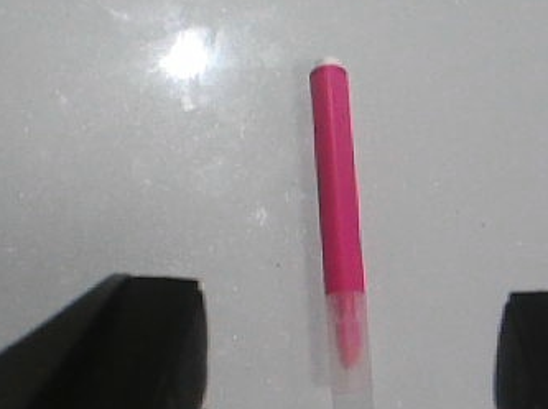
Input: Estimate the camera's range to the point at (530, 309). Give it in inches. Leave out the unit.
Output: 4.1
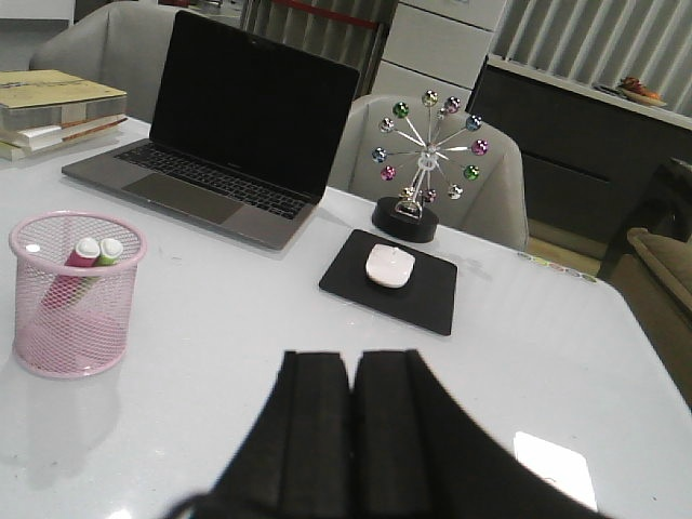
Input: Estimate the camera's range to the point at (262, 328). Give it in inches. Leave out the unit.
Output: 20.6
